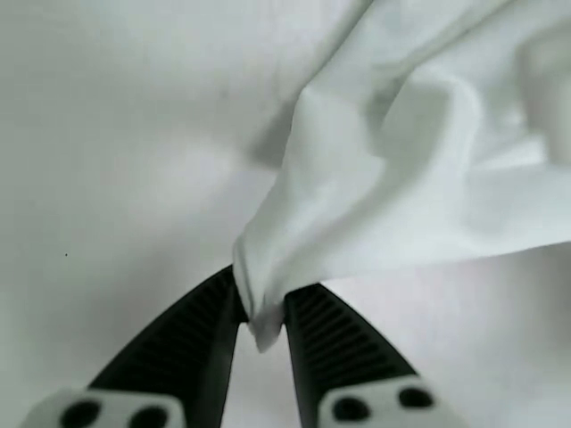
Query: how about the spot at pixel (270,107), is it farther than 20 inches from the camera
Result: No
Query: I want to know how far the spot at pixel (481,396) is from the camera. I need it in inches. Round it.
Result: 9 inches
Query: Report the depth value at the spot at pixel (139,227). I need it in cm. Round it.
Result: 21 centimetres
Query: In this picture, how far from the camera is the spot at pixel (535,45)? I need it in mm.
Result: 167 millimetres
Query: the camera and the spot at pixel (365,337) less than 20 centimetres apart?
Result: Yes
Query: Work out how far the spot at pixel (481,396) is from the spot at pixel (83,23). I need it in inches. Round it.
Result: 11 inches
